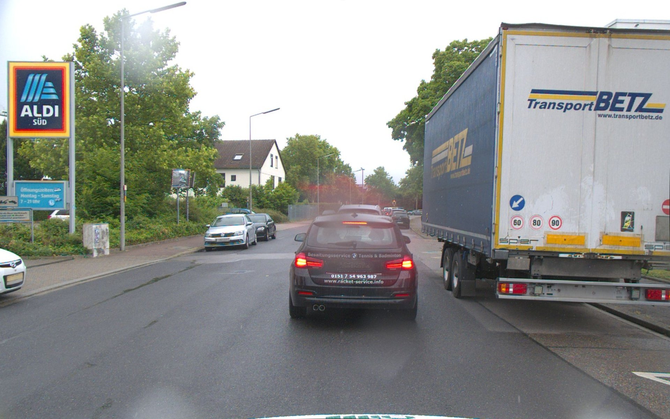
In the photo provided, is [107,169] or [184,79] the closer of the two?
[107,169]

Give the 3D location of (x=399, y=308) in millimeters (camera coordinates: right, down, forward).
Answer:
(738, 1211, 7021)

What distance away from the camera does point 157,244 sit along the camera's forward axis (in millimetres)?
24472

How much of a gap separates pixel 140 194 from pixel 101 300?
772 inches

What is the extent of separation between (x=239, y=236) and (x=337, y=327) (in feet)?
54.1

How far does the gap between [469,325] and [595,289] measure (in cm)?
170

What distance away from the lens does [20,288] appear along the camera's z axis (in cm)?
1031

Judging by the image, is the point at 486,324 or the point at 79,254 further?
the point at 79,254

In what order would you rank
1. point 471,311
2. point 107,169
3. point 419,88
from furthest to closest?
point 419,88
point 107,169
point 471,311

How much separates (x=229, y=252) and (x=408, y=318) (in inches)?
596

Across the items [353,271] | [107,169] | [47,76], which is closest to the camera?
[353,271]

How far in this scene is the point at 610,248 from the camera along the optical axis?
722 centimetres

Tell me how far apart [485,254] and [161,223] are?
791 inches

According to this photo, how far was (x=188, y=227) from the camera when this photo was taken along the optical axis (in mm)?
30165

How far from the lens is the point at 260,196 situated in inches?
2553

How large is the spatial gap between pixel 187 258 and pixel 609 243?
47.1 feet

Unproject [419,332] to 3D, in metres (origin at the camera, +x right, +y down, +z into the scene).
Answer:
(0.99, 1.49, 6.97)

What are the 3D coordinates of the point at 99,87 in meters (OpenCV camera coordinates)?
(-12.92, -6.03, 30.18)

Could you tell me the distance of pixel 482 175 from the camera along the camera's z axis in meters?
7.27

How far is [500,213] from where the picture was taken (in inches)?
287

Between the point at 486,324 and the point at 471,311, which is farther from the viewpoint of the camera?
the point at 471,311

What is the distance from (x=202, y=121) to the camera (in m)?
39.8

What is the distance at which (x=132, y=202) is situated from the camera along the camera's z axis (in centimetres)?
2551
